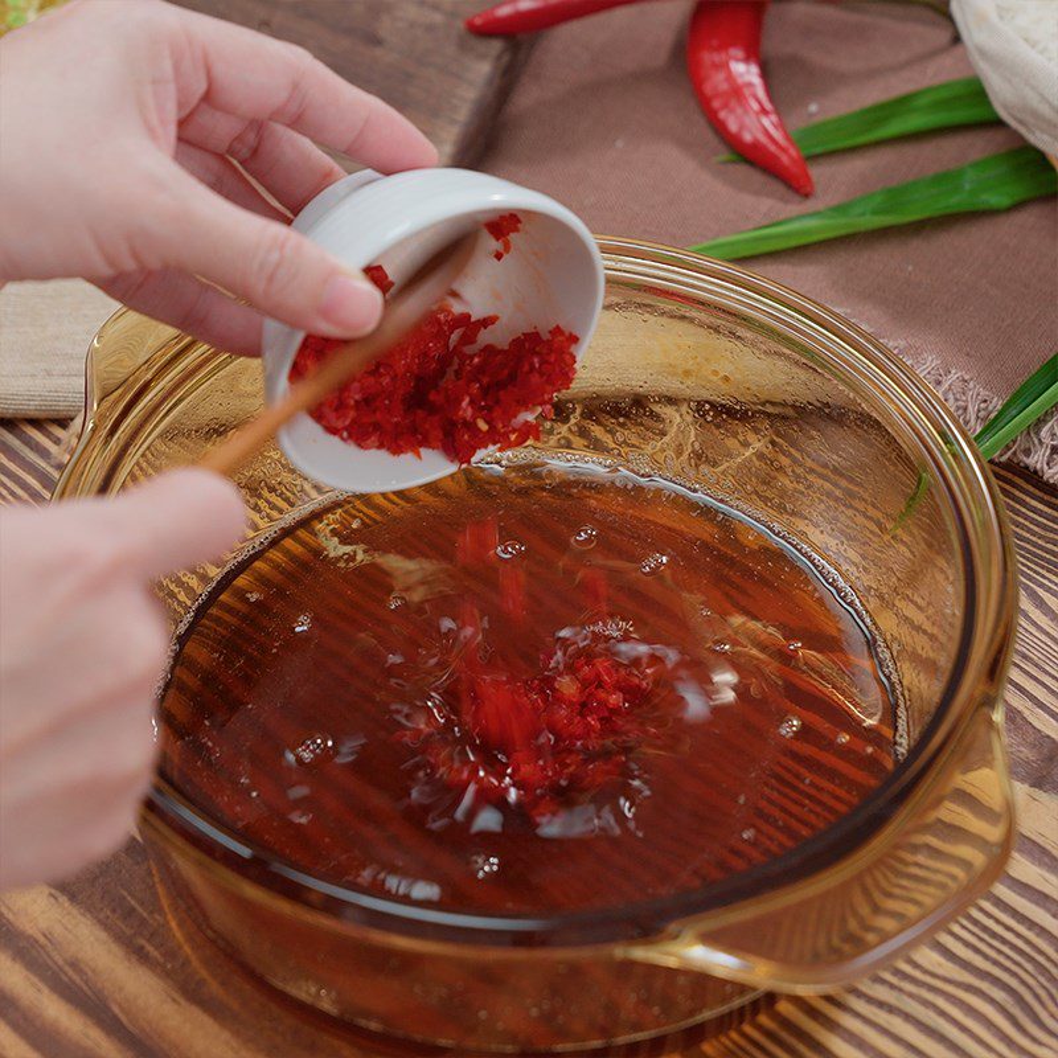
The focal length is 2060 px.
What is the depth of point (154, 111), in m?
0.462
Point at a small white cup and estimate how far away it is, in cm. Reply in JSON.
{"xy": [484, 288], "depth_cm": 49.8}
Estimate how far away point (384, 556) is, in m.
0.548
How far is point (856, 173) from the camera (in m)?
0.672
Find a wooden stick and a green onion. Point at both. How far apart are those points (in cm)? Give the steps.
Wooden stick: at (347, 356), depth ~ 45.4 cm
Green onion: at (897, 119), depth ~ 67.9 cm
Difference across the image ~ 18.8 cm
Depth difference = 67.9 - 45.4 = 22.5 cm
Total distance = sqrt(difference across the image**2 + depth difference**2) = sqrt(18.8**2 + 22.5**2) = 29.3 cm
